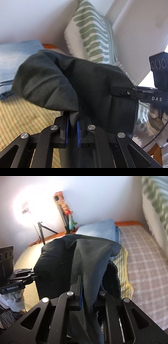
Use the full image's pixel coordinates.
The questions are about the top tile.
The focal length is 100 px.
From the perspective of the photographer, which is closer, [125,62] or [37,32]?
[37,32]

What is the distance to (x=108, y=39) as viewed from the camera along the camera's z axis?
0.767 meters

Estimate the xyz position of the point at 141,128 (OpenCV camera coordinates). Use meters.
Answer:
(0.355, 0.261, 0.459)

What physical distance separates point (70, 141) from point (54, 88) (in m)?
0.071

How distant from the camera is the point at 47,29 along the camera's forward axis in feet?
1.654

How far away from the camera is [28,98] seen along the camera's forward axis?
0.352ft

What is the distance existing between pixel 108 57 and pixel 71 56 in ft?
1.193

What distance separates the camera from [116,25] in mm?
925

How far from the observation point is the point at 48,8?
0.392 m

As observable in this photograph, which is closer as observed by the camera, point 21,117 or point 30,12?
point 21,117

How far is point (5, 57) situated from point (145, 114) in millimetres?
908

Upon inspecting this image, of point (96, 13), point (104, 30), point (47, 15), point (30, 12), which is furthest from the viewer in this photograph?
point (104, 30)

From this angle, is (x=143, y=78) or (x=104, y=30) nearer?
(x=104, y=30)

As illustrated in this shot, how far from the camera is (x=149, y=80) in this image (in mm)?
1261

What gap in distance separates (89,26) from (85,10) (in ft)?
0.377

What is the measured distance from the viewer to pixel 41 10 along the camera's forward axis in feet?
1.199

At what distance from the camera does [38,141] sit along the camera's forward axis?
5.8 cm

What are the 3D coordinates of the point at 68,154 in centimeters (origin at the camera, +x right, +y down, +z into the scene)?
(-1.8, 9.9, 11.0)

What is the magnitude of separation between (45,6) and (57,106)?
1.783 feet

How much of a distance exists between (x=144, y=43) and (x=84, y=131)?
1.376 m

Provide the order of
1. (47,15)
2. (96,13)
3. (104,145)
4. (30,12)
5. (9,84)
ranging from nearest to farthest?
(104,145)
(9,84)
(30,12)
(47,15)
(96,13)

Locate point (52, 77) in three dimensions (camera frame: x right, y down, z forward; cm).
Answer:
(-3.9, -0.8, 11.7)

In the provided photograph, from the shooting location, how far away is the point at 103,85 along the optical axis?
0.172m
